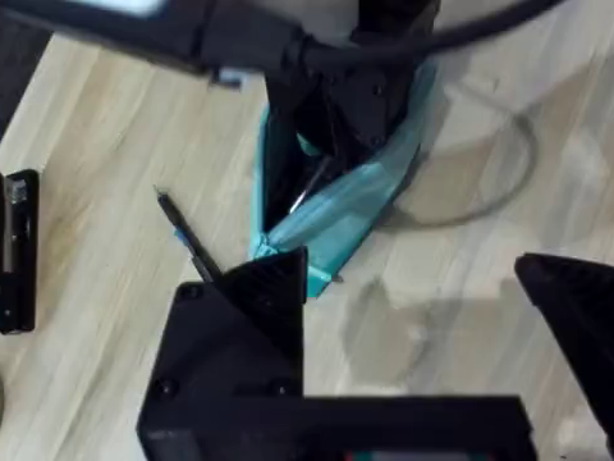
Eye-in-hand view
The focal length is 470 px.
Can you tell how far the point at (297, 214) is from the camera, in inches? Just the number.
13.0
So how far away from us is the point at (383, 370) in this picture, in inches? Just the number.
14.8
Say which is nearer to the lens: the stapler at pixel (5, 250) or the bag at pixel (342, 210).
bag
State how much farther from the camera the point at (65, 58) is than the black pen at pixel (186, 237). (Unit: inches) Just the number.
4.7
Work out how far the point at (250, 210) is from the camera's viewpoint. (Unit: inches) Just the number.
17.6
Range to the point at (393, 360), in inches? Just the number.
14.8
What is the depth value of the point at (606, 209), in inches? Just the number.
13.9
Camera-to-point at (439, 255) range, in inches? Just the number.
15.1
